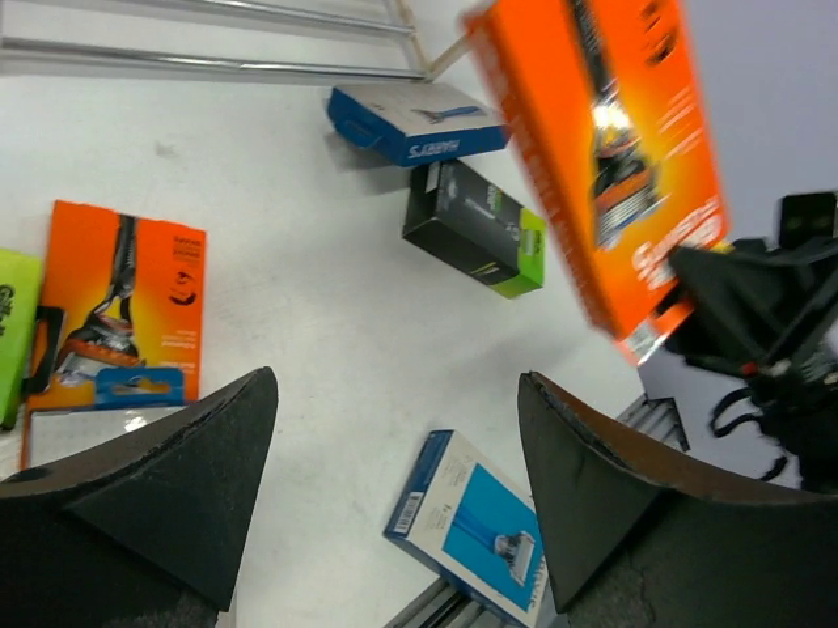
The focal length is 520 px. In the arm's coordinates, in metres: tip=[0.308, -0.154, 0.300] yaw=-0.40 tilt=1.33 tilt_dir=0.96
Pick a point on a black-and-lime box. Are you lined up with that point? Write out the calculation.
Black-and-lime box: pixel (464, 219)
Where the gripper would land if lowered straight down: (149, 455)
Gap right in the image ≈ 0.254 m
Gap up in the image ≈ 0.265 m
Image right, in the arm's axes = (cos(yaw), sin(yaw)) = (cos(-0.40), sin(-0.40)) = (0.921, -0.389)
Image up, in the arm's axes = (-sin(yaw), cos(yaw)) = (0.389, 0.921)
Move = gap right × image right + gap up × image up = 0.254 × (0.921, -0.389) + 0.265 × (0.389, 0.921) = (0.337, 0.145) m
New position = tip + move = (0.308, -0.154) + (0.337, 0.145) = (0.645, -0.009) m
Length of the move = √(0.337² + 0.145²) = 0.367 m
Lined up (within 0.02 m)? 0.367 ≥ 0.02, so no
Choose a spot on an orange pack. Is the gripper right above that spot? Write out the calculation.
Orange pack: pixel (592, 79)
Where the gripper would land if lowered straight down: (149, 455)
Gap right in the image ≈ 0.074 m
Gap up in the image ≈ 0.136 m
Image right, in the arm's axes = (cos(yaw), sin(yaw)) = (cos(-0.40), sin(-0.40)) = (0.921, -0.389)
Image up, in the arm's axes = (-sin(yaw), cos(yaw)) = (0.389, 0.921)
Move = gap right × image right + gap up × image up = 0.074 × (0.921, -0.389) + 0.136 × (0.389, 0.921) = (0.121, 0.096) m
New position = tip + move = (0.308, -0.154) + (0.121, 0.096) = (0.429, -0.058) m
Length of the move = √(0.121² + 0.096²) = 0.154 m
Lined up (within 0.02 m)? 0.154 ≥ 0.02, so no
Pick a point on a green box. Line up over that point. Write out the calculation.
Green box: pixel (21, 271)
Where the gripper would land if lowered straight down: (149, 455)
Gap right in the image ≈ -0.098 m
Gap up in the image ≈ 0.090 m
Image right, in the arm's axes = (cos(yaw), sin(yaw)) = (cos(-0.40), sin(-0.40)) = (0.921, -0.389)
Image up, in the arm's axes = (-sin(yaw), cos(yaw)) = (0.389, 0.921)
Move = gap right × image right + gap up × image up = -0.098 × (0.921, -0.389) + 0.090 × (0.389, 0.921) = (-0.055, 0.121) m
New position = tip + move = (0.308, -0.154) + (-0.055, 0.121) = (0.253, -0.033) m
Length of the move = √((-0.055)² + 0.121²) = 0.133 m
Lined up already (within 0.02 m)? 0.133 ≥ 0.02, so no
